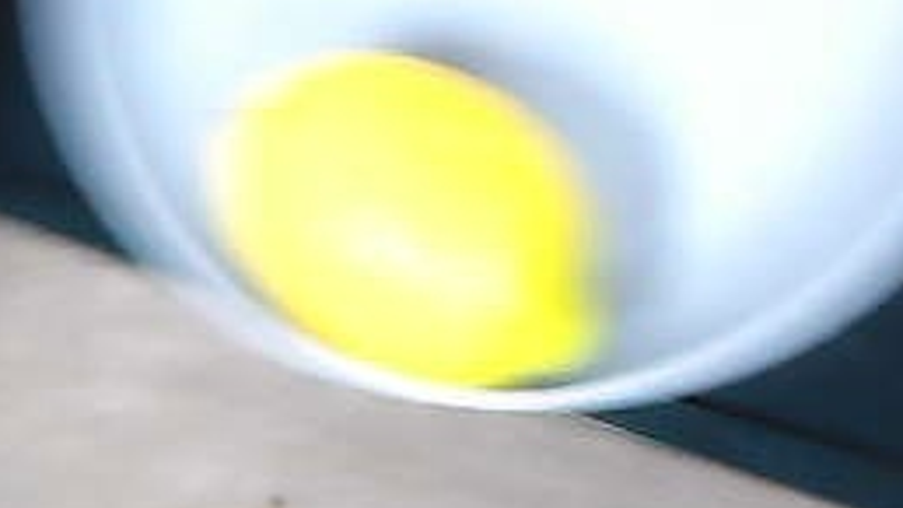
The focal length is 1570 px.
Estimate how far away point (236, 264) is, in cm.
32.0
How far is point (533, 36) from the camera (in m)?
0.323
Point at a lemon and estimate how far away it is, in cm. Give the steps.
Location: (397, 197)
Opposite edges: (218, 218), (593, 218)
Span in the image = 593 − 218 = 375 px
Real span ≈ 6.9 cm
Depth = focal length × real span ÷ span in the image = 1570 × 6.9 ÷ 375 = 28.9 cm
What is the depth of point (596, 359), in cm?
29.5
